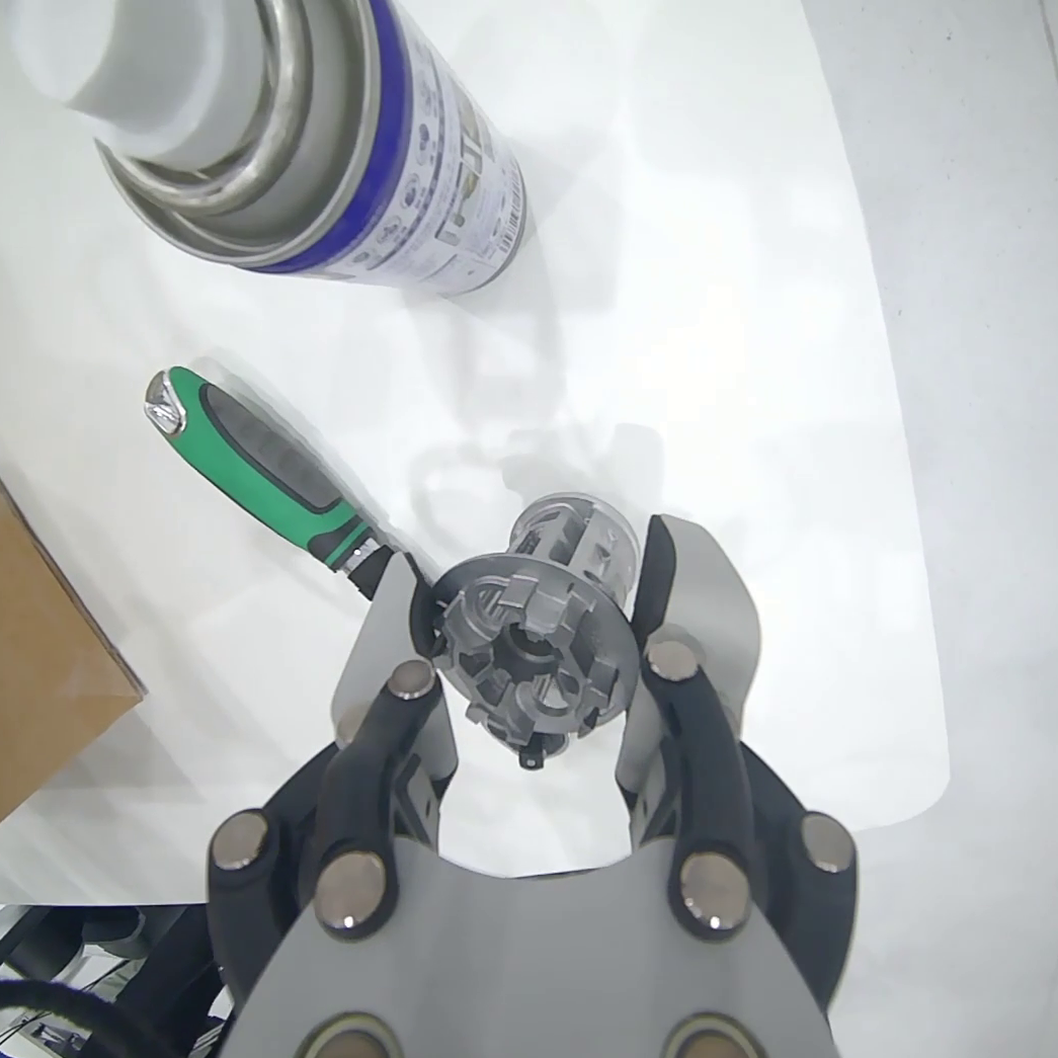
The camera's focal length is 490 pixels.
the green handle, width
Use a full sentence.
Edge to edge, the green handle spans 2.7 centimetres.
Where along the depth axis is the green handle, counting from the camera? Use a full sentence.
From the lens, the green handle is about 16.0 centimetres away.
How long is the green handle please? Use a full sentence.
The longest side of the green handle is approximately 8.5 centimetres.
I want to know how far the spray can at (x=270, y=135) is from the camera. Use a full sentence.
Looking through the camera, the spray can at (x=270, y=135) is about 5.2 centimetres away.
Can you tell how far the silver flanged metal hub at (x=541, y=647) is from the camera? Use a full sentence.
The scene depth at the silver flanged metal hub at (x=541, y=647) is 11.0 centimetres.
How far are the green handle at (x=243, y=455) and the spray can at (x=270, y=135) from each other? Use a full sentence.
The spray can at (x=270, y=135) lies at a distance from the green handle at (x=243, y=455) of about 13.0 centimetres.
